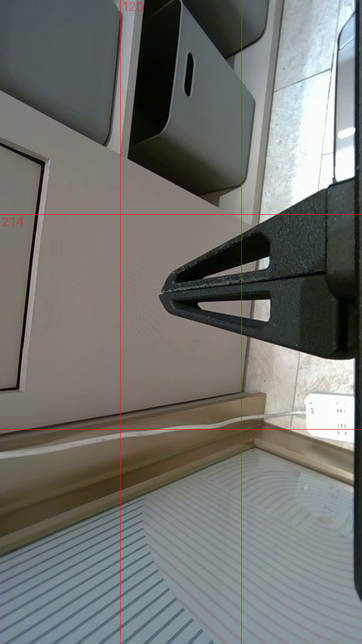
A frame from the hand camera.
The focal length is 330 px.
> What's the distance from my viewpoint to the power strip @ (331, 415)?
The power strip @ (331, 415) sits about 27.8 inches away.
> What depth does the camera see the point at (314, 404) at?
The camera is 28.8 inches from the point at (314, 404).
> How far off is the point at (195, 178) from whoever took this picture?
Roughly 32.3 inches.
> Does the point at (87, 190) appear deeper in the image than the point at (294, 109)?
no
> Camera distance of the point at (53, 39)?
The camera is 17.4 inches from the point at (53, 39).
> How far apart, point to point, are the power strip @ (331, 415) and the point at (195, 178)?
About 25.3 inches, straight-line.
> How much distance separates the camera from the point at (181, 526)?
That's 16.4 inches.
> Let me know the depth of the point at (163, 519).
Around 16.8 inches.
